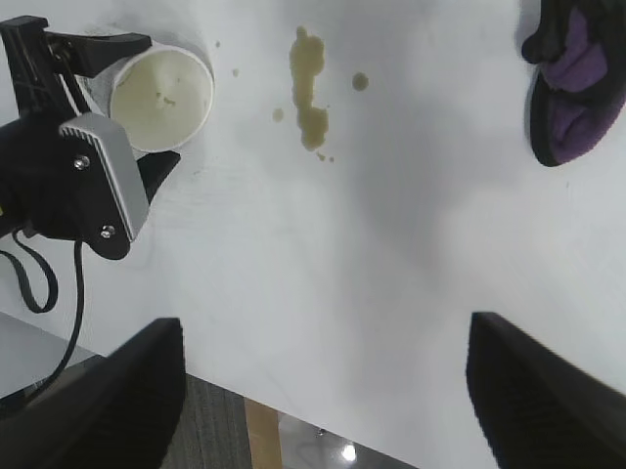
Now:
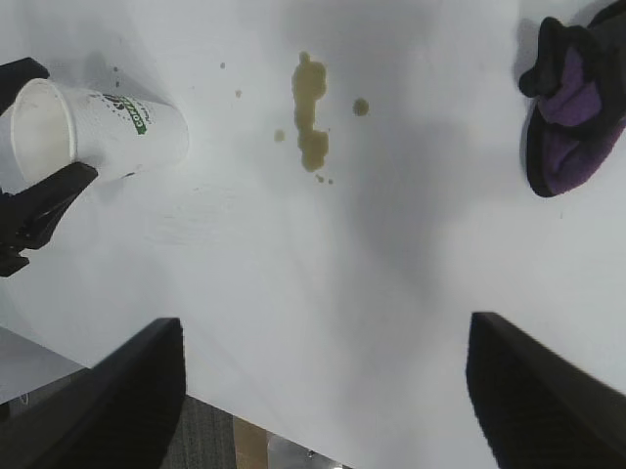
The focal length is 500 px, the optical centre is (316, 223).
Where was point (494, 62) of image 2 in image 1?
[496, 28]
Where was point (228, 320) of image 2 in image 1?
[234, 303]
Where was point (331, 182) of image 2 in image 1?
[332, 160]
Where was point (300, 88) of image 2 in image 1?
[298, 64]
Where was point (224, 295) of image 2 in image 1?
[229, 278]
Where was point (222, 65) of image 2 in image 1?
[217, 44]
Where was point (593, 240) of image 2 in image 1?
[600, 210]
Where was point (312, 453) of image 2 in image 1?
[323, 431]
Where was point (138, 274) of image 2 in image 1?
[142, 259]
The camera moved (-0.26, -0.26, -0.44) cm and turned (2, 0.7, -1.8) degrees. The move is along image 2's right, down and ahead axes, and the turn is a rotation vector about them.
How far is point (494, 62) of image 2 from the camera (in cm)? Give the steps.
Match in image 1: (496, 28)
Lens distortion: small
With the camera's turn undone = (496, 28) rotated by (-2, -0.7, 1.8) degrees = (493, 54)
Parallax in y = 54 - 62 = -8 px, too small to triangulate
Depth by eye ≈ 29.2 cm
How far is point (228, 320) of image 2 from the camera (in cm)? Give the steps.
Match in image 1: (234, 303)
Lens distortion: small
With the camera's turn undone = (234, 303) rotated by (-2, -0.7, 1.8) degrees = (224, 318)
Parallax in x = 224 - 228 = -4 px, too small to triangulate
Depth by eye ≈ 44.5 cm
